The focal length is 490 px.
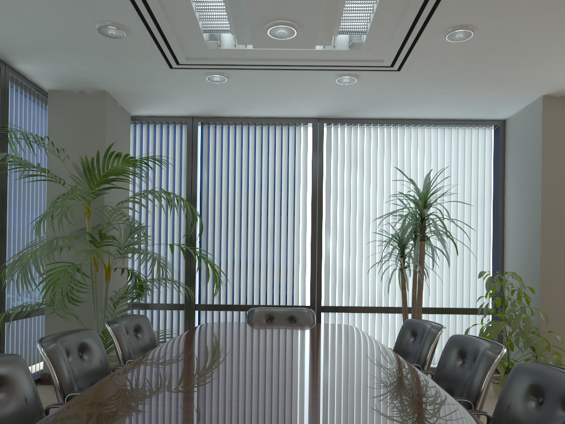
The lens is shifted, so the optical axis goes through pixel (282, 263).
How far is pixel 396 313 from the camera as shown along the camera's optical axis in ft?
19.6

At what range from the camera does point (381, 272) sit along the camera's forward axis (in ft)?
19.5

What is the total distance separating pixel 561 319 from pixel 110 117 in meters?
5.14

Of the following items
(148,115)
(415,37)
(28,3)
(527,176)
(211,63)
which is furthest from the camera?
(148,115)

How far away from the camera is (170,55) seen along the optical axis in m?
4.13

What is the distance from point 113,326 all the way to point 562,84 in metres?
4.61

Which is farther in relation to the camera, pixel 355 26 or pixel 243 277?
pixel 243 277

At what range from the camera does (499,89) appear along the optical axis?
4.85 metres

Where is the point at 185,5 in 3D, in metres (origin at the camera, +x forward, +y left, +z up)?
(3.36, 0.67, 1.78)

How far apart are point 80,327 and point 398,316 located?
362cm

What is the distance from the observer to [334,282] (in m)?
5.94

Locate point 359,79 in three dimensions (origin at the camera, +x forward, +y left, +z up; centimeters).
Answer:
(463, -73, 175)

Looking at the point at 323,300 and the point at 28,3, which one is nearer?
the point at 28,3

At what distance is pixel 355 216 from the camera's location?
594 centimetres

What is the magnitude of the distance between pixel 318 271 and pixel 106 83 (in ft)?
10.0

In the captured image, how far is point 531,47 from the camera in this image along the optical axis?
154 inches

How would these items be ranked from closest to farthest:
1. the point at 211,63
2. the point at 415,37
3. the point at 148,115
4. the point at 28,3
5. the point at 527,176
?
1. the point at 28,3
2. the point at 415,37
3. the point at 211,63
4. the point at 527,176
5. the point at 148,115

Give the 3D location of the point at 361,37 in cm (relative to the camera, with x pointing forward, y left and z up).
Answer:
(389, -63, 180)

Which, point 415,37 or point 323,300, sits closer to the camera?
point 415,37

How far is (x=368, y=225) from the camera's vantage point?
5.94 m

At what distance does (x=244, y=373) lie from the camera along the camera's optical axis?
227 centimetres

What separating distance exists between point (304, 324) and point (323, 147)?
2.56 meters

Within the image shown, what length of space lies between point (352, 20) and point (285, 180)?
2545 millimetres
